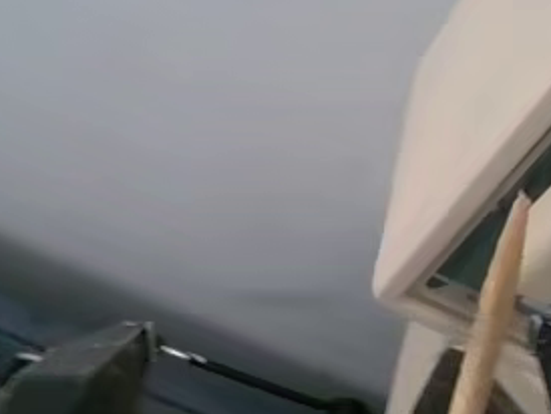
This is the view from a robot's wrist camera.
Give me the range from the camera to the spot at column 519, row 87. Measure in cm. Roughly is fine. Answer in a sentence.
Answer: The estimated depth of the spot at column 519, row 87 from the camera is 31 centimeters.
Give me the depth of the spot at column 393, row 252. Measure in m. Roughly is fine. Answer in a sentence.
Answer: The distance from the camera to the spot at column 393, row 252 is 0.38 meters.
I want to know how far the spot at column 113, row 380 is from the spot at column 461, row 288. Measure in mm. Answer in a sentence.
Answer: As the crow flies, the spot at column 113, row 380 to the spot at column 461, row 288 is 296 millimeters.
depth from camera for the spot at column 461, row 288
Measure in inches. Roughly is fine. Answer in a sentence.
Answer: Measured from the camera, the spot at column 461, row 288 is 14 inches away.
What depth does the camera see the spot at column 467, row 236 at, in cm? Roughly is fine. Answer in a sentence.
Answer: Relative to the camera, the spot at column 467, row 236 sits at a depth of 34 centimeters.
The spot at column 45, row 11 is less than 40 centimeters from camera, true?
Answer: no
